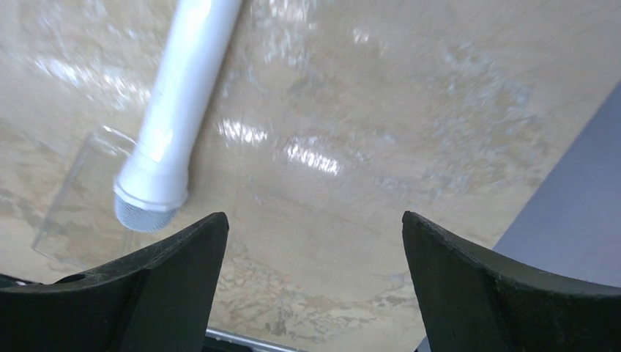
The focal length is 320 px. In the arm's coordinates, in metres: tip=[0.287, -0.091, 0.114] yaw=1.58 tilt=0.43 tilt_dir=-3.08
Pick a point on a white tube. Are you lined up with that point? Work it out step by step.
White tube: pixel (180, 103)
Where the gripper would land: (316, 161)
Error right in the picture ≈ -0.084 m
Error up in the picture ≈ 0.050 m
Picture right, in the arm's axes = (cos(yaw), sin(yaw)) = (cos(1.58), sin(1.58)) = (-0.009, 1.000)
Picture up, in the arm's axes = (-sin(yaw), cos(yaw)) = (-1.000, -0.009)
Move = error right × picture right + error up × picture up = -0.084 × (-0.009, 1.000) + 0.050 × (-1.000, -0.009) = (-0.049, -0.084) m
Goal = tip + move = (0.287, -0.091) + (-0.049, -0.084) = (0.238, -0.175) m
Distance to move = √((-0.049)² + (-0.084)²) = 0.097 m
Lined up (within 0.02 m)? 0.097 ≥ 0.02, so no
